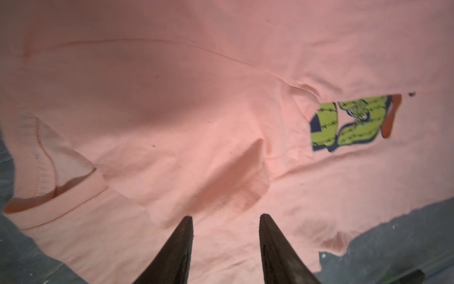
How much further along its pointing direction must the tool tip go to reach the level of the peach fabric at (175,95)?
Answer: 7.3 centimeters
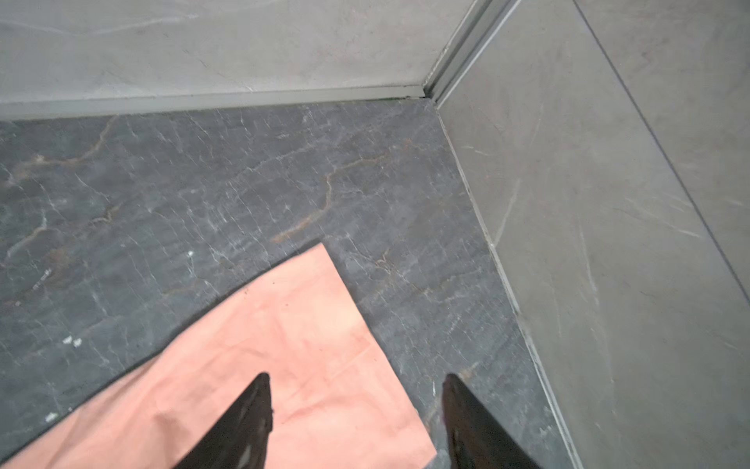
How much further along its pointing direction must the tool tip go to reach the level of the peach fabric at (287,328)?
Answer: 14.4 centimeters
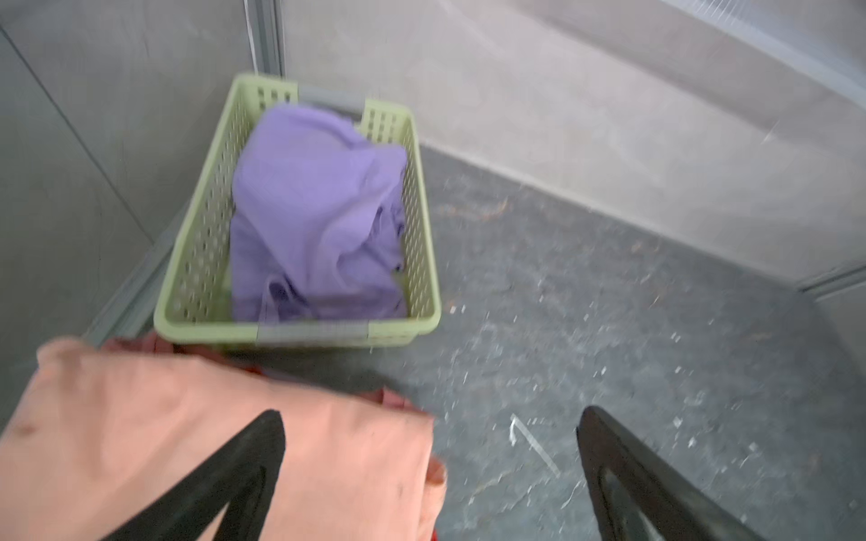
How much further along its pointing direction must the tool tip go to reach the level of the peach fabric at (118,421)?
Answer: 5.6 centimeters
